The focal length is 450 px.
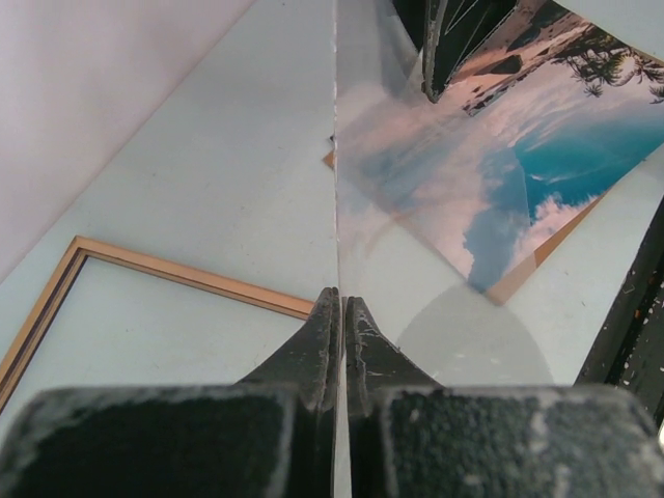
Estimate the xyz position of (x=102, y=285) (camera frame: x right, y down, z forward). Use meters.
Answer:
(-0.310, 0.050, 0.613)

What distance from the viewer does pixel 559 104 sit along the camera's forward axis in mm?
575

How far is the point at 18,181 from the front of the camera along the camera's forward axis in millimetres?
607

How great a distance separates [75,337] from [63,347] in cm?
1.8

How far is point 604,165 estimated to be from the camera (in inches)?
20.75

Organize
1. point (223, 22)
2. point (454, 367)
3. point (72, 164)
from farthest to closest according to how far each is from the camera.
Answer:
point (223, 22) → point (72, 164) → point (454, 367)

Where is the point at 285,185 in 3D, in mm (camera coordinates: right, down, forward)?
(-63, -88, 617)

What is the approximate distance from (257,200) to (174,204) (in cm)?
12.4

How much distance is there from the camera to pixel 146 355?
1.833 ft

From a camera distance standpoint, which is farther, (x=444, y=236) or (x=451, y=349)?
(x=444, y=236)

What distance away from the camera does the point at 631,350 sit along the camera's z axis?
445mm

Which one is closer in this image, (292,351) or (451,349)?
(292,351)

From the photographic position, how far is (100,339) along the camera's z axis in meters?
0.581

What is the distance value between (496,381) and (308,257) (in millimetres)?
262

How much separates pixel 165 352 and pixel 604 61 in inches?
27.17

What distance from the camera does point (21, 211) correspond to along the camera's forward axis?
2.060 feet

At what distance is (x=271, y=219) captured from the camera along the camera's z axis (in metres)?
0.600
